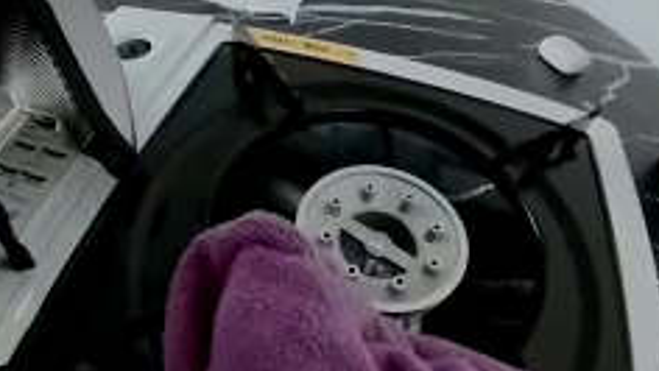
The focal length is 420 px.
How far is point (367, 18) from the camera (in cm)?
41.1
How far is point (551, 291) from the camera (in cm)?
14.6
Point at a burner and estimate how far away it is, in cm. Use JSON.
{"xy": [381, 230], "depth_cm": 17.1}
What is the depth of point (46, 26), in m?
0.134
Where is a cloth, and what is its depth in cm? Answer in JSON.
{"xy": [283, 341], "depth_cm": 9.4}
